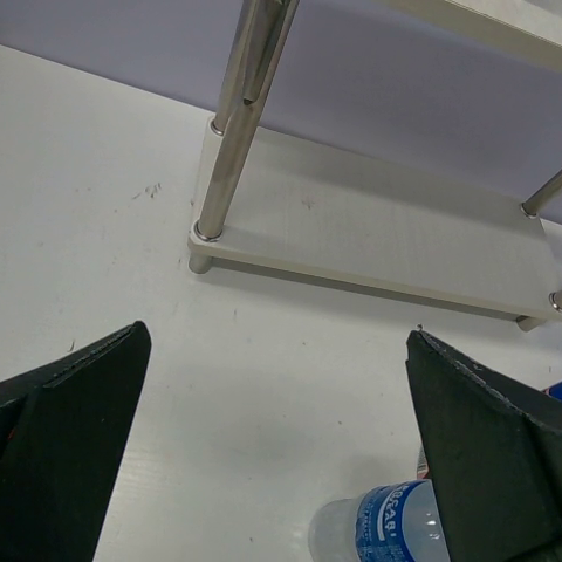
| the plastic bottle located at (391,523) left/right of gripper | right |
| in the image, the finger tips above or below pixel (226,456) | above |
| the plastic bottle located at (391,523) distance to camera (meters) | 0.30 |
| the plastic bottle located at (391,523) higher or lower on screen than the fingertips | lower |
